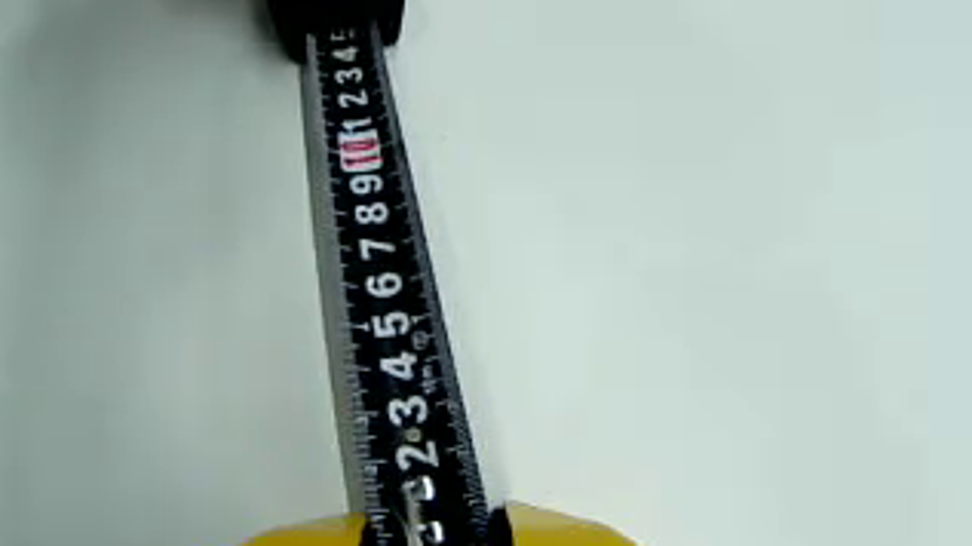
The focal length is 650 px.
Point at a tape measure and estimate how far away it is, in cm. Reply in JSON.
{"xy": [400, 400], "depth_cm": 12.7}
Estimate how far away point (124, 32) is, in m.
0.225
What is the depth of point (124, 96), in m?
0.204
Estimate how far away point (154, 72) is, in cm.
21.0
